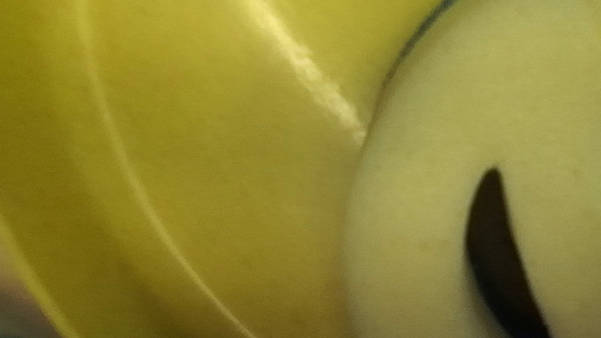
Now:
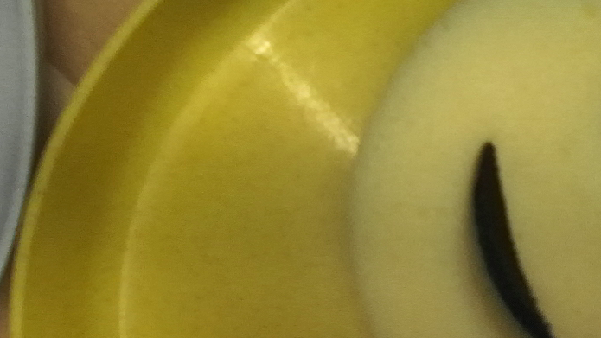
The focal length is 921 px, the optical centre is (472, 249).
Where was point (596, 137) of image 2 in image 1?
moved
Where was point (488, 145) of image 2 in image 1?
moved
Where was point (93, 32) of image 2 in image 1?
out of view
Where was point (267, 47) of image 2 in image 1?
out of view
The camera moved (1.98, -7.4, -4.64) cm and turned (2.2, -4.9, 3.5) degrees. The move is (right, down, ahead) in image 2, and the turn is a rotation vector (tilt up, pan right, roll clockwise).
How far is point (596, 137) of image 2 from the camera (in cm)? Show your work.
Match in image 1: it moved, so can't triangulate
Depth by eye: about 16.1 cm
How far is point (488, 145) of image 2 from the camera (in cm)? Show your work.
Match in image 1: it moved, so can't triangulate
Depth by eye: about 16.6 cm
